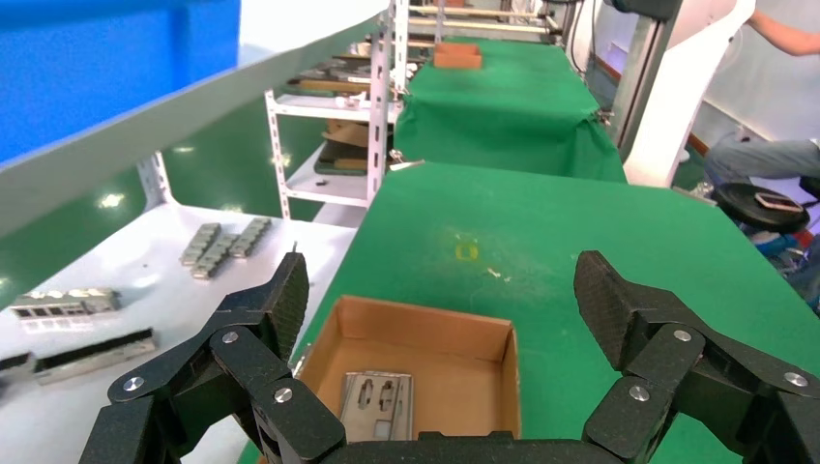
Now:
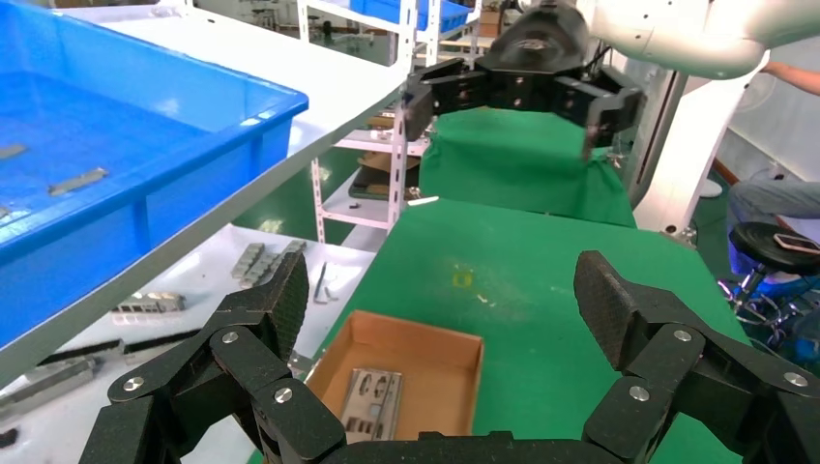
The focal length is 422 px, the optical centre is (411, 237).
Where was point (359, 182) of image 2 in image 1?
[325, 157]
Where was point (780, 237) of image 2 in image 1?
[762, 196]
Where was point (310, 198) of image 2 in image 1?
[272, 176]
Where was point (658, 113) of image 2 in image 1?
[640, 69]
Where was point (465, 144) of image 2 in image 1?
[444, 106]
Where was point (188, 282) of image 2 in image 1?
[124, 274]
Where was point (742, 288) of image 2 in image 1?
hidden
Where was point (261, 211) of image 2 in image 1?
[218, 194]
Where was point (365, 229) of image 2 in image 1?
[337, 205]
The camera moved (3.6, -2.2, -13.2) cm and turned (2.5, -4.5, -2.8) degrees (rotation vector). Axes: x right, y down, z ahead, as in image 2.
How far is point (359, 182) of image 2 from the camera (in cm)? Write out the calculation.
Same point in image 1: (325, 157)
Lens distortion: small
Without the rotation = (325, 157) rotated by (-2.5, 4.5, 2.8) degrees = (363, 174)
Disparity in y = 174 − 182 = -8 px, too small to triangulate
Estimated depth ≈ 199.8 cm
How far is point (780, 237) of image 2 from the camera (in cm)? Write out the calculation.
Same point in image 1: (762, 196)
Lens distortion: small
Without the rotation = (762, 196) rotated by (-2.5, 4.5, 2.8) degrees = (822, 231)
Disparity in x = 822 − 780 = 42 px
Pixels from centre = 822 − 411 = 411 px
Depth = (focal length × move right − pixels from centre × move ahead) ÷ disparity = (422 × 3.6 − 411 × (-13.2)) ÷ 42 = (1519.2 − (-5425.2)) ÷ 42 = 6944.4 ÷ 42 = 165.3 cm
